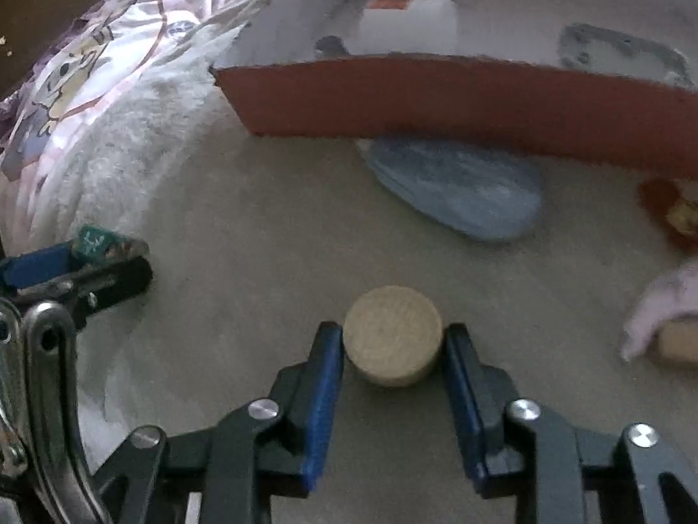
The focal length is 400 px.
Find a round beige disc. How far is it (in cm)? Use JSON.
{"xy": [392, 328], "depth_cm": 11.8}
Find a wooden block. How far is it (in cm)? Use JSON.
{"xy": [683, 343], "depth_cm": 9.9}
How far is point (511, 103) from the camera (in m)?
0.141
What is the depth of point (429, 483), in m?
0.106
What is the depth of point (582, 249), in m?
0.136
